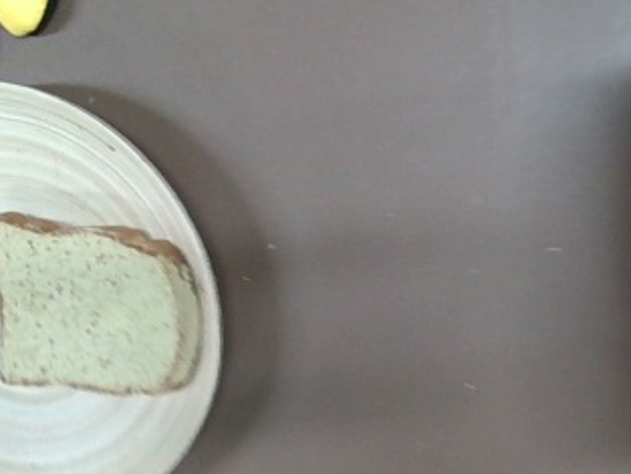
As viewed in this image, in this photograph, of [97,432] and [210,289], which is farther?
[97,432]

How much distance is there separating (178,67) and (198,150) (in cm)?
5.4

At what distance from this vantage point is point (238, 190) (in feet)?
1.798

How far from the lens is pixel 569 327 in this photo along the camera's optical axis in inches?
19.81

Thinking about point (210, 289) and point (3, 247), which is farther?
point (3, 247)

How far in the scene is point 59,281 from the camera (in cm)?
54.2

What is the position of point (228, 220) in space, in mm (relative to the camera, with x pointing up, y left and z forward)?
(10, 57, 552)

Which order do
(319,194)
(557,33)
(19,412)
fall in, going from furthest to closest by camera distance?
(19,412), (319,194), (557,33)

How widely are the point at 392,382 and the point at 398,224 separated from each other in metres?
0.109

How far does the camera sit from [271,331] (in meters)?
0.554

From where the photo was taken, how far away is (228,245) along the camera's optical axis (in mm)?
555

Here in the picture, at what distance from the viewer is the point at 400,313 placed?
0.530 meters

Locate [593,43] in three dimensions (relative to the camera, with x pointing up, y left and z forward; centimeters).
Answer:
(12.2, -17.4, 48.2)

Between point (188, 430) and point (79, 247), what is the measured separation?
0.452 feet

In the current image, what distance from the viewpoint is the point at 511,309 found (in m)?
0.511

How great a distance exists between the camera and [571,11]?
0.483 metres

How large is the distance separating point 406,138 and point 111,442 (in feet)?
0.962

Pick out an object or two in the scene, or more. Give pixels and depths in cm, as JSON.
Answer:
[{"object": "bread", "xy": [93, 305], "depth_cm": 53.6}]
